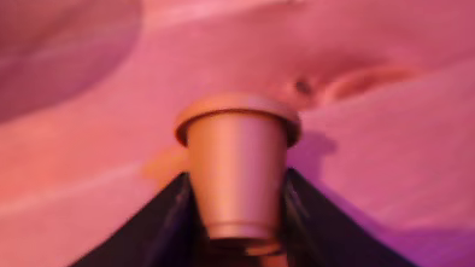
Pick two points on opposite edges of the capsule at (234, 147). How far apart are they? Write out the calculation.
Actual span: about 3.2 cm
Opposite edges: (216, 239), (245, 94)
Apparent span = sqrt((245 - 216)^2 + (239 - 94)^2) = 148 px
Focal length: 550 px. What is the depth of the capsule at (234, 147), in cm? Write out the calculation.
Distance from the camera = focal length * actual span / apparent span = 550 * 3.2 / 148 = 11.9 cm
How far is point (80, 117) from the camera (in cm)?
14.8
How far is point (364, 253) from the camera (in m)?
0.090
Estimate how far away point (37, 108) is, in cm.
14.9
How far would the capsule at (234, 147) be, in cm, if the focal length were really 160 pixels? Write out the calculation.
Distance from the camera = focal length * actual span / apparent span = 160 * 3.2 / 148 = 3.5 cm
